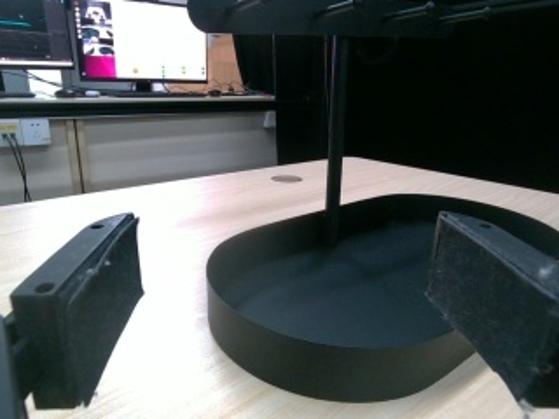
> If you measured from the camera, would the spot at (390, 137) or the tray at (297, 370) be closer? Tell me briefly.
The tray at (297, 370) is closer to the camera.
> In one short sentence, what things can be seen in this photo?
A black tray-like stand with an upright pole, a light wooden table, two gripper fingers, computer monitors and a wall outlet are in view.
> how far away is the spot at (336, 157) from the camera in this shot
Answer in millimetres. Tell me briefly.
Depth: 317 mm.
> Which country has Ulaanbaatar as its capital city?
Mongolia
> What depth would a depth sensor at the camera report for the spot at (6, 290) (millimetres)? Tell me briefly.
Approximately 266 mm.
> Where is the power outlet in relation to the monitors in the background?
The power outlet is on the panel below the monitors.
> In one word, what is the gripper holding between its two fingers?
Nothing
> What's the straight distance from the tray at (297, 370) over to the spot at (175, 95) (millimetres)? Tell me briefly.
~1527 mm
